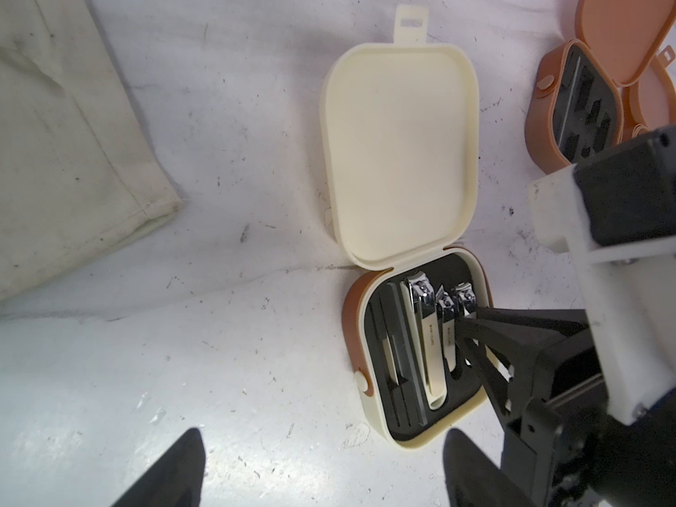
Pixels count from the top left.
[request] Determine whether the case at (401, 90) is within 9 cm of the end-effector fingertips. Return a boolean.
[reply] False
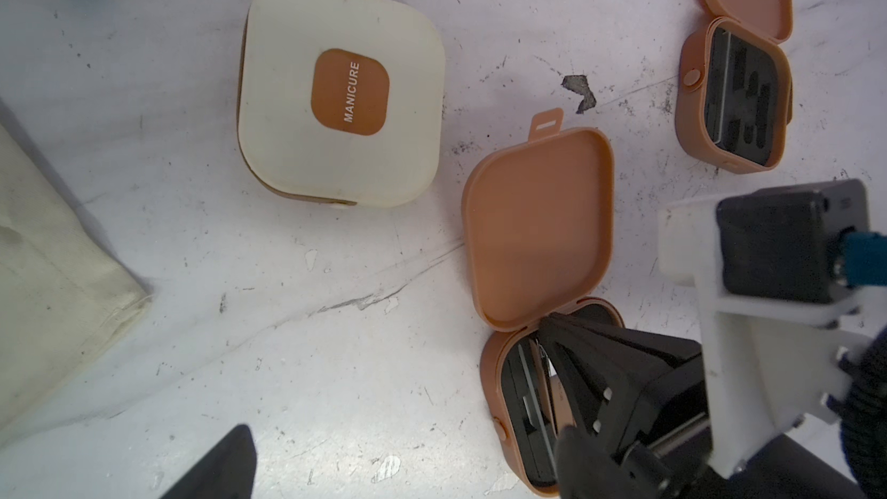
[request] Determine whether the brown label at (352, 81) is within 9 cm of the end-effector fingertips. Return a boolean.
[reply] False
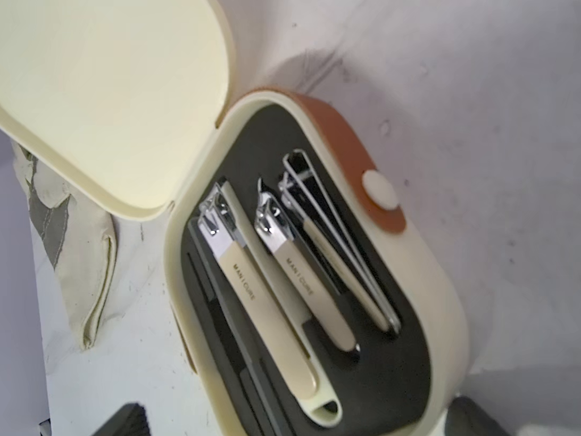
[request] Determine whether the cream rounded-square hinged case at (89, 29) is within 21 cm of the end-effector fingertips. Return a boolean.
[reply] True
